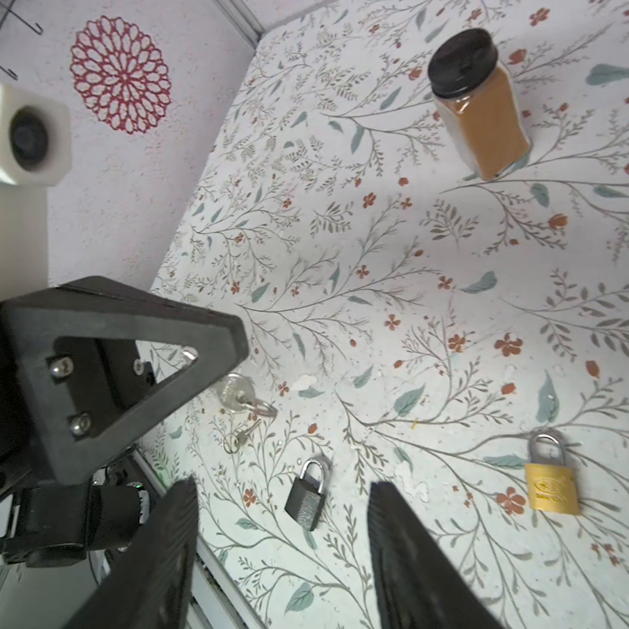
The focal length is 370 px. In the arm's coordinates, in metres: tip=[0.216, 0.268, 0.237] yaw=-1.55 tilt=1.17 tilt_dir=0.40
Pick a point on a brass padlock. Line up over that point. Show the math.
Brass padlock: at (551, 480)
Going straight down, the gripper lands at: (511, 521)
Offset right in the image ≈ 0.029 m
Offset up in the image ≈ 0.018 m
Image right, in the arm's axes = (cos(yaw), sin(yaw)) = (cos(-1.55), sin(-1.55)) = (0.021, -1.000)
Image up, in the arm's axes = (-sin(yaw), cos(yaw)) = (1.000, 0.021)
Move = offset right * image right + offset up * image up = 0.029 * (0.021, -1.000) + 0.018 * (1.000, 0.021) = (0.019, -0.029) m
New position = tip + move = (0.216, 0.268) + (0.019, -0.029) = (0.235, 0.239) m
Distance to move = sqrt(0.019^2 + (-0.029)^2) = 0.035 m
Lined up before moving (within 0.02 m)? 0.035 >= 0.02, so no
